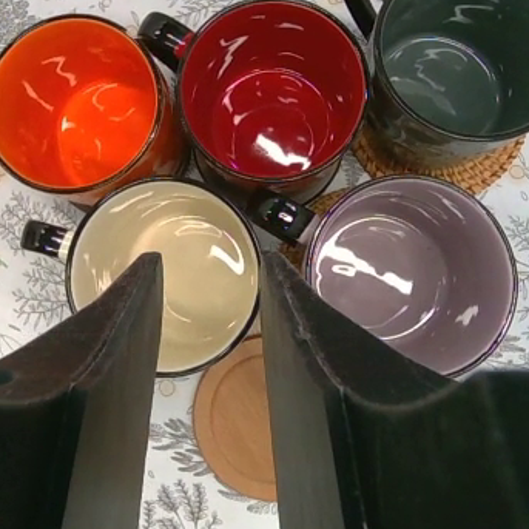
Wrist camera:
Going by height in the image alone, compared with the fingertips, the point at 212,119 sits higher.
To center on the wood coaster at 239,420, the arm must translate right.
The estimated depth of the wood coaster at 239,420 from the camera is 34 cm.
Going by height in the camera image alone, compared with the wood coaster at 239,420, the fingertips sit higher.
